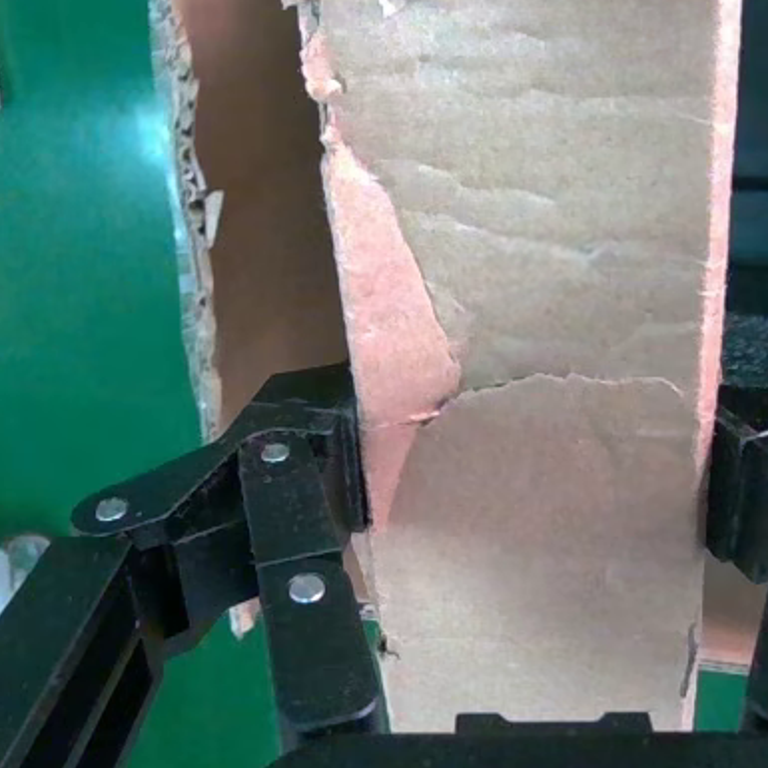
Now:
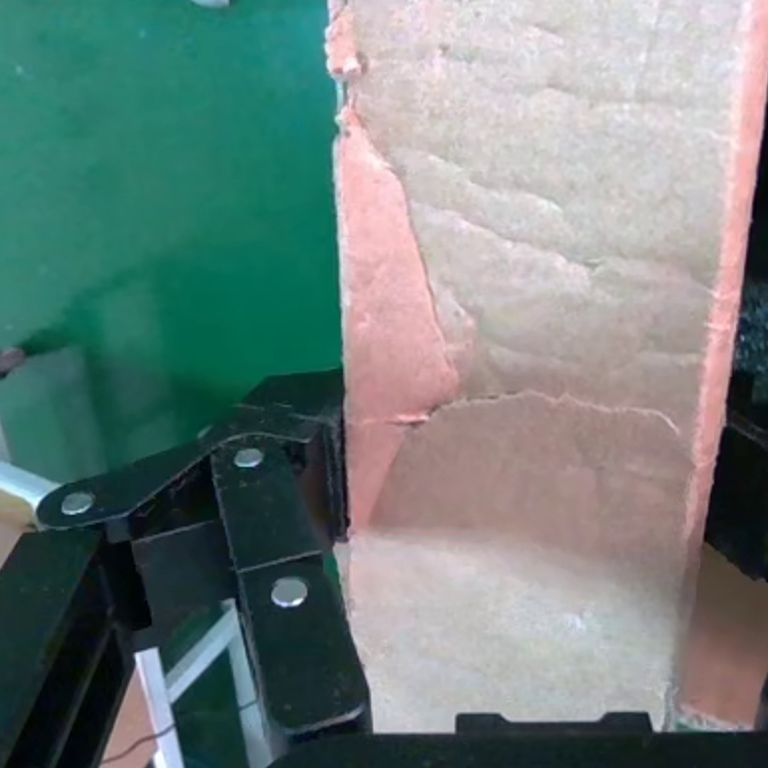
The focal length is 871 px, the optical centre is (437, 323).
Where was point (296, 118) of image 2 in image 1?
[80, 221]
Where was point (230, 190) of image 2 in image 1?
out of view
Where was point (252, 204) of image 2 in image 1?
[23, 312]
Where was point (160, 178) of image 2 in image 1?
out of view
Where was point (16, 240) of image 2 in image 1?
out of view
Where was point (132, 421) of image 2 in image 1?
out of view
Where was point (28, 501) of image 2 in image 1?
out of view
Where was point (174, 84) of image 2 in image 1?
out of view
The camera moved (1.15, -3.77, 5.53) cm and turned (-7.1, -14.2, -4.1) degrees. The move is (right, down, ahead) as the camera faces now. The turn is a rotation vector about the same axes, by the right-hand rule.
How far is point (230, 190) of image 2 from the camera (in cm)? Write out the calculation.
In image 1: out of view, so can't triangulate
Depth ≈ 151.6 cm
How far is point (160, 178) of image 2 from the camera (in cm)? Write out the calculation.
In image 1: out of view, so can't triangulate
Depth ≈ 159.1 cm
